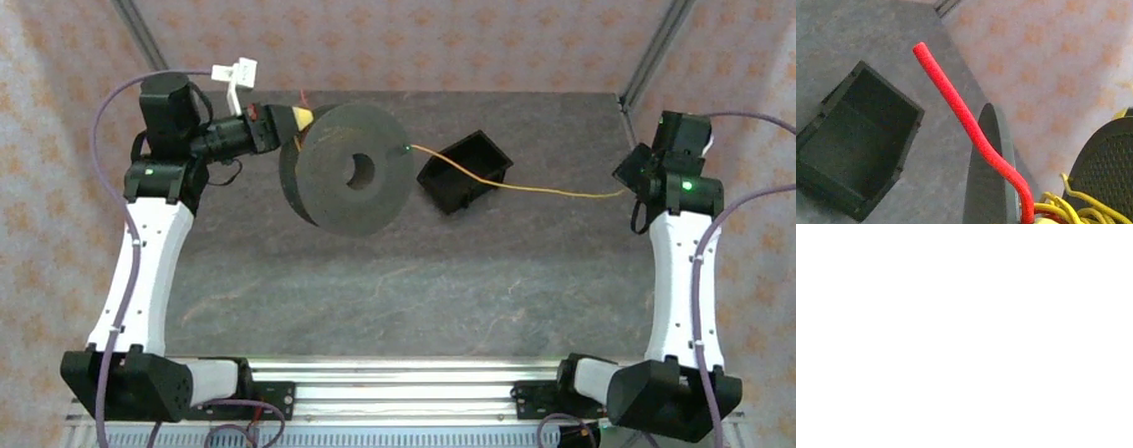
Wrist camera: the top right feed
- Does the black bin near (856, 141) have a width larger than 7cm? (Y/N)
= Y.
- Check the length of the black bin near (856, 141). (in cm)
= 18.2
